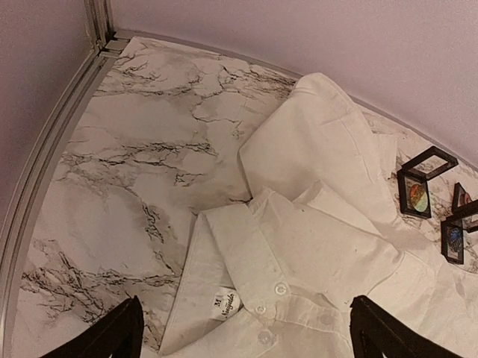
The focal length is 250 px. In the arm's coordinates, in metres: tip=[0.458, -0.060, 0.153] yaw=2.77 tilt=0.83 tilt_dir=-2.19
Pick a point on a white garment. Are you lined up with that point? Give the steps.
White garment: pixel (297, 257)
Spot straight below the gripper: (207, 292)
Error right in the image ≈ 0.080 m
Error up in the image ≈ 0.032 m
Image right, in the arm's axes = (cos(yaw), sin(yaw)) = (cos(2.77), sin(2.77)) = (-0.932, 0.363)
Image up, in the arm's axes = (-sin(yaw), cos(yaw)) = (-0.363, -0.932)
Move = error right * image right + error up * image up = 0.080 * (-0.932, 0.363) + 0.032 * (-0.363, -0.932) = (-0.086, -0.001) m
Target = tip + move = (0.458, -0.060) + (-0.086, -0.001) = (0.372, -0.061) m
Distance to move = sqrt((-0.086)^2 + (-0.001)^2) = 0.086 m
Lined up (within 0.02 m)? 0.086 >= 0.02, so no
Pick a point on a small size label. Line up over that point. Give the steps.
Small size label: pixel (226, 302)
Spot straight below the gripper: (207, 292)
Error right in the image ≈ 0.018 m
Error up in the image ≈ -0.010 m
Image right, in the arm's axes = (cos(yaw), sin(yaw)) = (cos(2.77), sin(2.77)) = (-0.932, 0.363)
Image up, in the arm's axes = (-sin(yaw), cos(yaw)) = (-0.363, -0.932)
Move = error right * image right + error up * image up = 0.018 * (-0.932, 0.363) + (-0.010) * (-0.363, -0.932) = (-0.013, 0.016) m
Target = tip + move = (0.458, -0.060) + (-0.013, 0.016) = (0.445, -0.044) m
Distance to move = sqrt((-0.013)^2 + 0.016^2) = 0.021 m
Lined up to begin with (within 0.02 m)? 0.021 >= 0.02, so no
